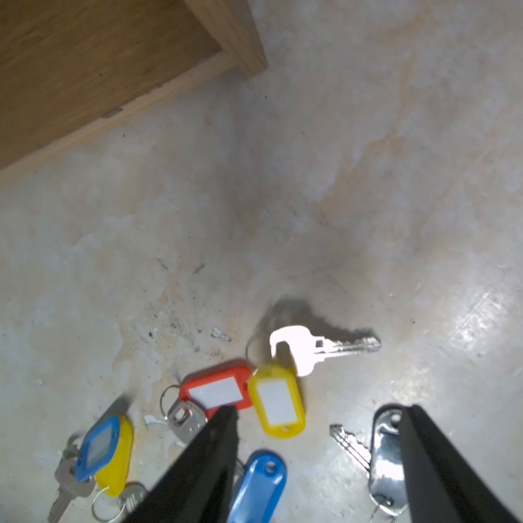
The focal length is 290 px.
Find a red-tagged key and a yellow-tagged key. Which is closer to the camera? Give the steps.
Red-tagged key: pixel (217, 387), depth ≈ 15.9 cm
Yellow-tagged key: pixel (272, 384), depth ≈ 13.7 cm
Compare the depths: 13.7 < 15.9
Closer to the camera: yellow-tagged key
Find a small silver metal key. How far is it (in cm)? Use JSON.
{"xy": [310, 347], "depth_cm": 14.8}
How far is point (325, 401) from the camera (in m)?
0.152
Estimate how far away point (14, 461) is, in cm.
19.2
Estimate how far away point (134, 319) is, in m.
0.166
